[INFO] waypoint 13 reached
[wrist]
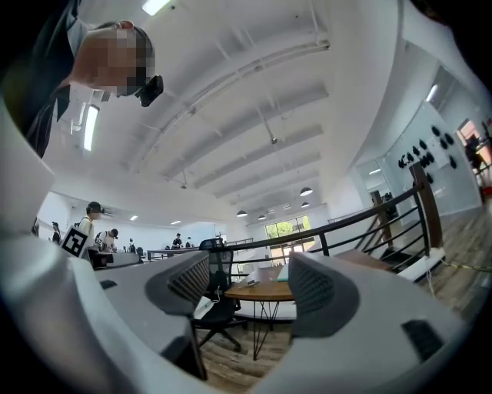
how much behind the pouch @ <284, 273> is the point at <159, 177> The gap is 10.1 ft.
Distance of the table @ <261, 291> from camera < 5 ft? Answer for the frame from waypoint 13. yes
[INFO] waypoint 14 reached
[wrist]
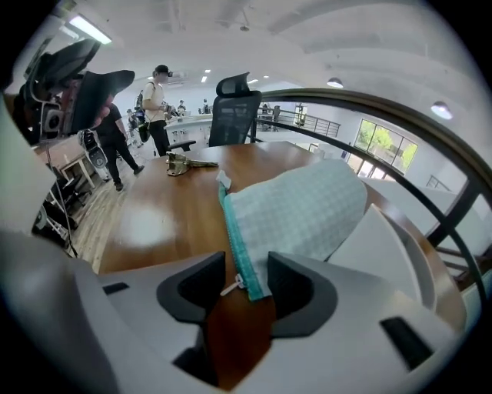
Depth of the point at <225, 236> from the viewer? About 0.5 ft from the camera.
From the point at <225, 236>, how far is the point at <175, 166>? Close to 0.8 ft.
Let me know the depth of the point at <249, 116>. 2.3 ft.
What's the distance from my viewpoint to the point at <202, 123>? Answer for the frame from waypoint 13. 8.1 ft, roughly.
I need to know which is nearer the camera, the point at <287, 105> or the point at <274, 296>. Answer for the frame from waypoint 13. It's the point at <274, 296>.
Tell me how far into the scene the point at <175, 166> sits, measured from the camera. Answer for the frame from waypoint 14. I'd estimate 0.9 ft.
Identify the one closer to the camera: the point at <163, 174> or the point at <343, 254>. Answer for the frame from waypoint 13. That's the point at <343, 254>.
